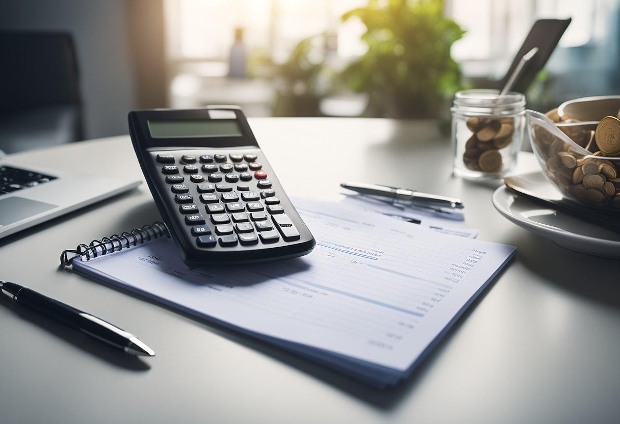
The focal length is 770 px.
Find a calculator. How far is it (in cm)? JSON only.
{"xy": [215, 186], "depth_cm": 53.3}
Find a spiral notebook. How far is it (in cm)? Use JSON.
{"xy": [321, 289], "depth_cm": 45.2}
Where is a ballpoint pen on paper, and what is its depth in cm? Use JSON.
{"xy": [408, 197], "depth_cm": 60.3}
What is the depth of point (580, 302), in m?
0.45
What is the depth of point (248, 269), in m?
0.47
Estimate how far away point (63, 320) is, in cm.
42.3
